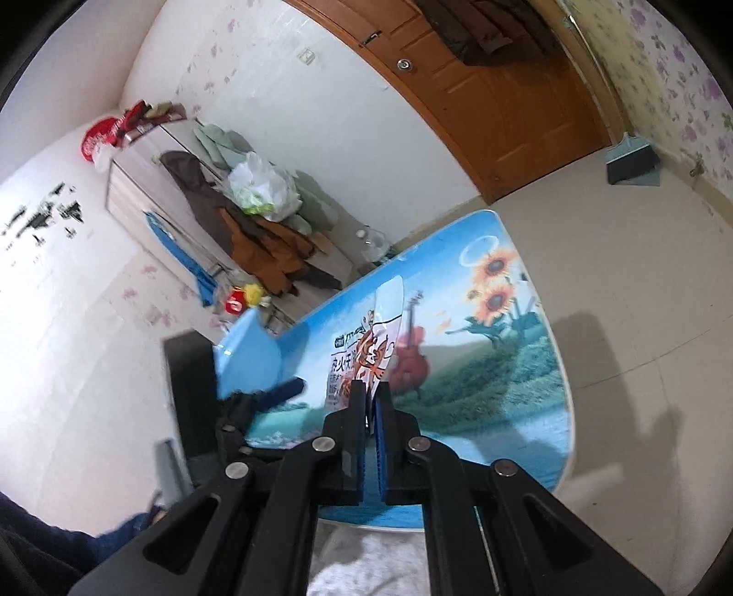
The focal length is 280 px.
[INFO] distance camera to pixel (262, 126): 1341 millimeters
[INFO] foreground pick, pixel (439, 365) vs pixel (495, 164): pixel (439, 365)
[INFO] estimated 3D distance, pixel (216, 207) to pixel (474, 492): 1350 millimeters
